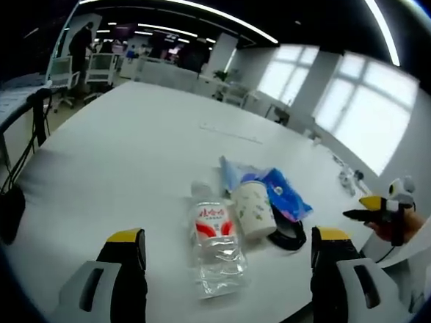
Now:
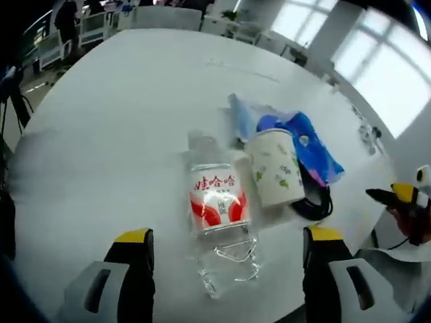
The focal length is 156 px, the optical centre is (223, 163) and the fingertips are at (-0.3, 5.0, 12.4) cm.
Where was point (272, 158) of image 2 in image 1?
[250, 200]
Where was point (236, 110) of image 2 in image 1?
[225, 169]
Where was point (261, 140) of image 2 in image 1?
[242, 189]
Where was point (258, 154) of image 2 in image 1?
[240, 198]
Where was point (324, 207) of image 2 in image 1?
[298, 239]
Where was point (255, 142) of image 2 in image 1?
[238, 191]
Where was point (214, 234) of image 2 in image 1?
[211, 248]
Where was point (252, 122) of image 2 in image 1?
[237, 178]
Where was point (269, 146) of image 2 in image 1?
[247, 192]
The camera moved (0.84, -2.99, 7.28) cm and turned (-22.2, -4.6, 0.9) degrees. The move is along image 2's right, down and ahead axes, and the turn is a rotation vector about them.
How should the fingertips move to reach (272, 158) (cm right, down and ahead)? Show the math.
Match in image 1: (250, 200)
Lens distortion: too large to triangulate
Estimated depth: about 16.3 cm
Right of the camera: about 5.3 cm
Down from the camera: about -0.6 cm
From the fingertips = (right, down, depth) - fingertips = (5.3, -0.6, 16.3) - (-0.3, 5.0, 12.4) = (5.6, -5.6, 3.9) cm
Would closing now pinch that exact spot? no
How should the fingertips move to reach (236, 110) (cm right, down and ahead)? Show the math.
Match in image 1: (225, 169)
Lens distortion: small
Corrected for the turn = (225, 169) rotated by (22.2, 4.6, -0.9) degrees = (238, 106)
Disparity in y = 106 - 110 = -4 px, too small to triangulate
Estimated depth: about 24.5 cm
Right of the camera: about 2.1 cm
Down from the camera: about -8.8 cm
From the fingertips = (right, down, depth) - fingertips = (2.1, -8.8, 24.5) - (-0.3, 5.0, 12.4) = (2.4, -13.8, 12.1) cm
Would closing now pinch that exact spot? no
